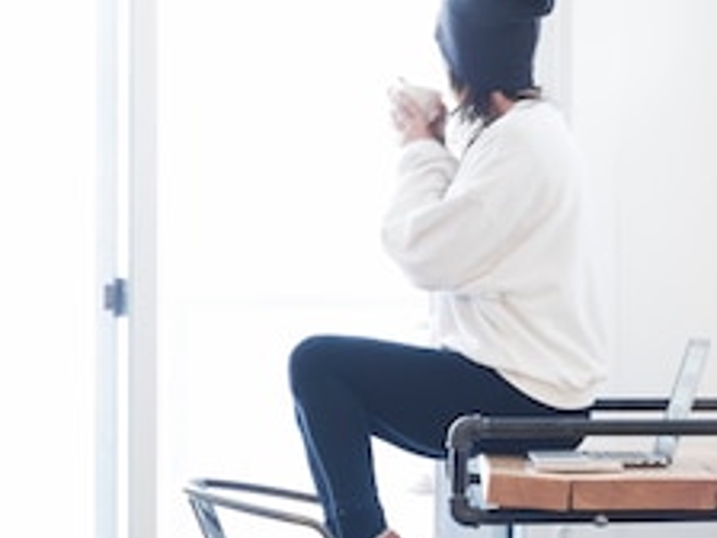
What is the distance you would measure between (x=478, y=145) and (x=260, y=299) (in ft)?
3.31

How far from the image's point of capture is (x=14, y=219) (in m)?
4.55

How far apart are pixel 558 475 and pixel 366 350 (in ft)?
1.95

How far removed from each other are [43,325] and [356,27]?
900mm

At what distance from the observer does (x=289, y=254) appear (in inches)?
177

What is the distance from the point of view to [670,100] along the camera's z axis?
4274 millimetres

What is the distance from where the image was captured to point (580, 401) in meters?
3.64

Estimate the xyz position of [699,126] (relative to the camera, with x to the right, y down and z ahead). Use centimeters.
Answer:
(68, -29, 426)

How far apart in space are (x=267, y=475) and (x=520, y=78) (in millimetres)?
1167

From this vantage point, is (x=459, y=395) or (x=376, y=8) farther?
(x=376, y=8)

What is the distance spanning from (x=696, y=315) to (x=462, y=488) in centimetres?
121

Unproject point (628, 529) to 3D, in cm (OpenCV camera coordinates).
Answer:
(54, 52, 425)

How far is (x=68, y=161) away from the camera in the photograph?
14.9 feet

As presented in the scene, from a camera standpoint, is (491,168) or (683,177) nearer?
(491,168)

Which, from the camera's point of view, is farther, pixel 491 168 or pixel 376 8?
pixel 376 8

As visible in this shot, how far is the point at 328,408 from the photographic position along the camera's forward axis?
3.55 metres

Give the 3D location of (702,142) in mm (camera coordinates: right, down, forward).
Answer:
(686, -253, 4261)

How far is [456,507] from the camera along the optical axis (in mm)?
3159

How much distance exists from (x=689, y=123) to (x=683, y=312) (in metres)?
0.38

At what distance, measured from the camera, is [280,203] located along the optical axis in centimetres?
451

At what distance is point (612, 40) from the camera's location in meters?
4.30
